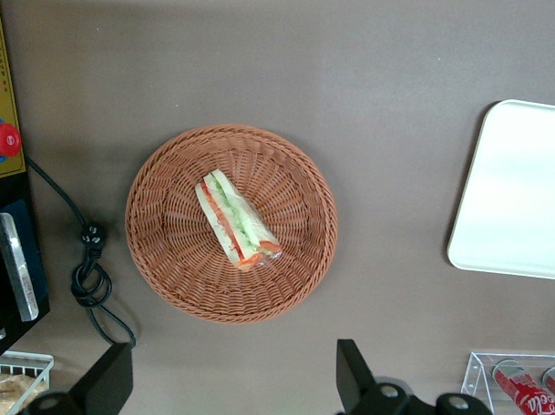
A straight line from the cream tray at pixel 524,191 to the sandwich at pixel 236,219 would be 44.4 cm long.
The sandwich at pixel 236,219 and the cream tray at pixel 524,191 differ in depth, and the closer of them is the sandwich.
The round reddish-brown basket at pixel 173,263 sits 53.8 cm from the camera.
